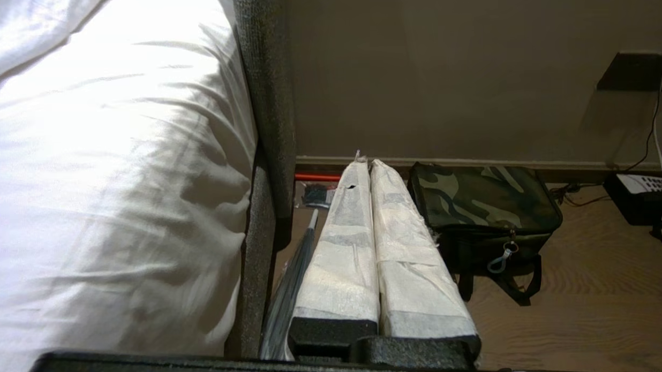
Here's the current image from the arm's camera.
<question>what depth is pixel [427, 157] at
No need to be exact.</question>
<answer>~100 centimetres</answer>
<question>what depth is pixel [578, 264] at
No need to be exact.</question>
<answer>~85 centimetres</answer>
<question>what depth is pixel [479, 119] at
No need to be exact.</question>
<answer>~90 centimetres</answer>
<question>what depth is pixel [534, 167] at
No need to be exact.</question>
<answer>~101 centimetres</answer>
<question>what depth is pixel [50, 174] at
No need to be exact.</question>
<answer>~25 centimetres</answer>
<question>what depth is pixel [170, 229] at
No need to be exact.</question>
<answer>~28 centimetres</answer>
